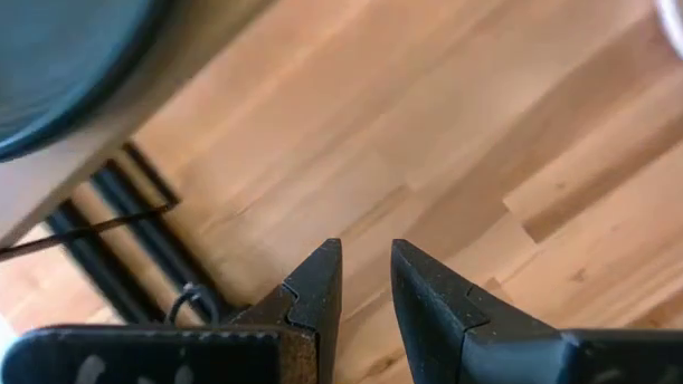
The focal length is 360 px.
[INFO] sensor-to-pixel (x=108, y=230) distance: 29.5 cm.
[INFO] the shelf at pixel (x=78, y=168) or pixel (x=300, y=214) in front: The shelf at pixel (x=78, y=168).
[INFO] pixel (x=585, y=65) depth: 25.9 cm.
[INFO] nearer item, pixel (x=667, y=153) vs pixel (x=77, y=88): Pixel (x=77, y=88).
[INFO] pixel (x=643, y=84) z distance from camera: 25.7 cm.
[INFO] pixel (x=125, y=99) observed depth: 14.1 cm.
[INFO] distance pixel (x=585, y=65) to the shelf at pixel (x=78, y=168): 31.6 cm.
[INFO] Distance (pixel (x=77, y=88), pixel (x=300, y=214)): 17.6 cm.
